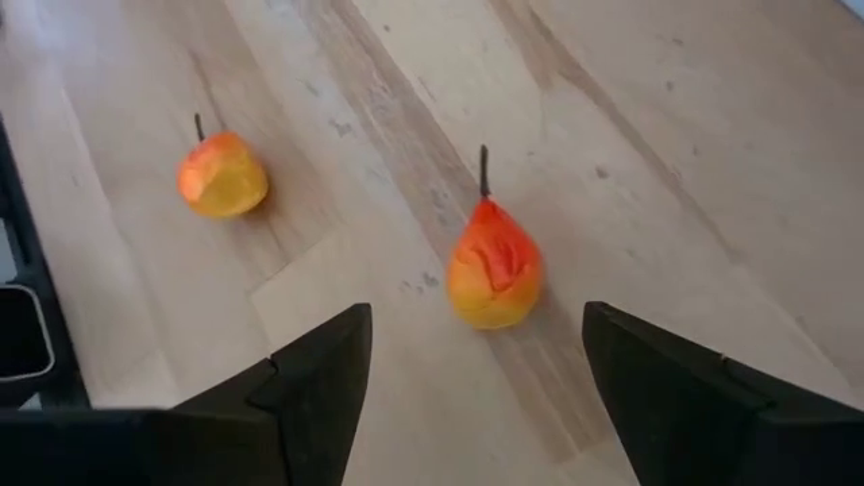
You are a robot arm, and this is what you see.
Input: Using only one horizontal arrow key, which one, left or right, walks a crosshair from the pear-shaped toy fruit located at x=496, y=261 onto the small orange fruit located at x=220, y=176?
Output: Left
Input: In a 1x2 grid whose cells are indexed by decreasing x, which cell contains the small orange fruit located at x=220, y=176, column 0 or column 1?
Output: Column 1
